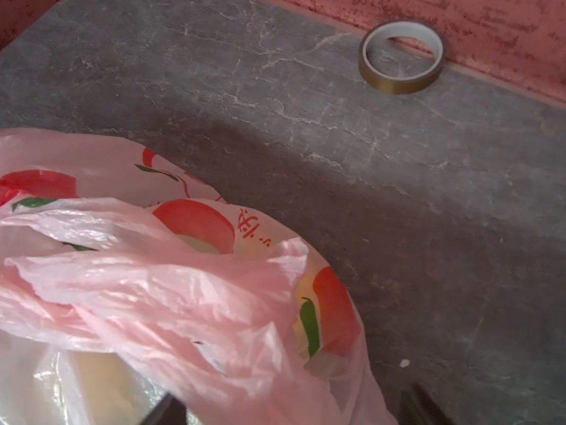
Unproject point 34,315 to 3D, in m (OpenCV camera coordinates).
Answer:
(-0.088, 0.034, 0.114)

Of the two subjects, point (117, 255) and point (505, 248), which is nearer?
point (117, 255)

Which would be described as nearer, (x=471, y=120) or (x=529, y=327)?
(x=529, y=327)

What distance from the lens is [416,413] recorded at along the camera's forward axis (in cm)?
7.9

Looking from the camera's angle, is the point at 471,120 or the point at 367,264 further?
the point at 471,120

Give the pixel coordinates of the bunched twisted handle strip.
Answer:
[135,282]

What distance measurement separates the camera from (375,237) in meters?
0.286

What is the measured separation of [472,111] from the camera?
324 mm

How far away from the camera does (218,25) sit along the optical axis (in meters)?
0.439

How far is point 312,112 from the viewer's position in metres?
0.355

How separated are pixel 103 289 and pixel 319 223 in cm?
21.6

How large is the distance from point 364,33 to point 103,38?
14.18 inches

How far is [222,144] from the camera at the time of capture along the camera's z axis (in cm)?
35.5

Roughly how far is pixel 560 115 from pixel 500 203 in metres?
0.114

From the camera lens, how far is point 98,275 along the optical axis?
108mm

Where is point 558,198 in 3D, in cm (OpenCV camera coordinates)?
(24.3, -1.1, 27.5)

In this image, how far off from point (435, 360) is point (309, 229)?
14.4cm

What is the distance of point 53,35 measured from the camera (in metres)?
0.484
